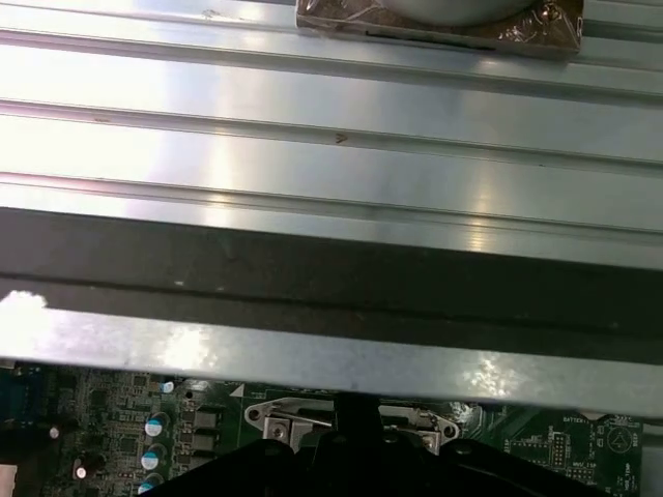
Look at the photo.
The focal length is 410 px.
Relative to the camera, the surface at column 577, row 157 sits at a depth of 237mm.
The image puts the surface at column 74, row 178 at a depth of 225mm.
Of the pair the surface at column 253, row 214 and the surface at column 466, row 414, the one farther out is the surface at column 253, row 214.
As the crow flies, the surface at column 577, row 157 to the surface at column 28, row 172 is 309mm.
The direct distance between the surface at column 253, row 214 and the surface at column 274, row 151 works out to 37mm.
